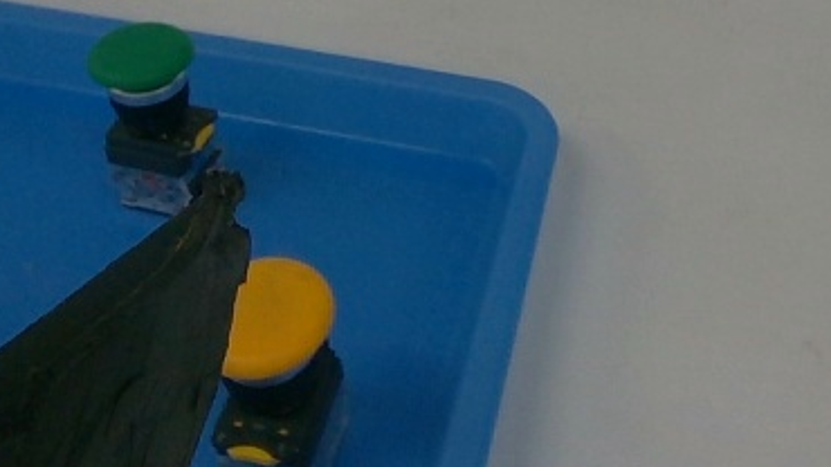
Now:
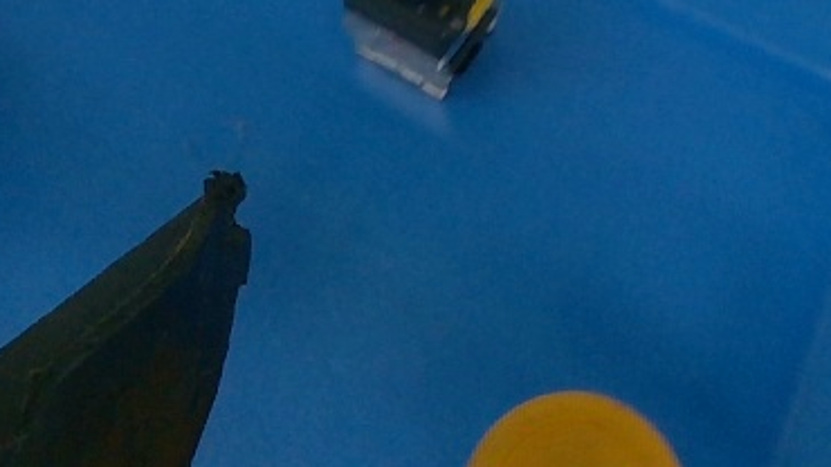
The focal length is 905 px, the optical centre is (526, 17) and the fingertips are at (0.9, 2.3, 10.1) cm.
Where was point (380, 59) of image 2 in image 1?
[141, 202]
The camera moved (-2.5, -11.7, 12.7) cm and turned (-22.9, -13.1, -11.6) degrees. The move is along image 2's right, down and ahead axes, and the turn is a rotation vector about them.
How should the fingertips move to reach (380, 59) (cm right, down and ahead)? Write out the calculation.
Same point in image 1: (141, 202)
Lens distortion: small
With the camera's turn undone = (141, 202) rotated by (22.9, 13.1, 11.6) degrees = (374, -221)
Disparity in y = -221 − 59 = -280 px
Pixels from centre = -221 − 17 = -238 px
Depth = (focal length × move down − pixels from centre × move ahead) ÷ disparity = (905 × (-11.7) − (-238) × 12.7) ÷ (-280) = (-10588.5 − (-3022.6)) ÷ (-280) = -7565.9 ÷ (-280) = 27.0 cm
Right of the camera = (x − centre x) × depth ÷ focal length = (380 − 526) × 27.0 ÷ 905 = -4.4 cm
Down from the camera = (y − centre y) × depth ÷ focal length = (59 − 17) × 27.0 ÷ 905 = 1.3 cm
From the fingertips = (right, down, depth) − fingertips = (-4.4, 1.3, 27.0) − (0.9, 2.3, 10.1) = (-5.3, -1.0, 16.9) cm
If I closed now, would that point be between the fingertips? no
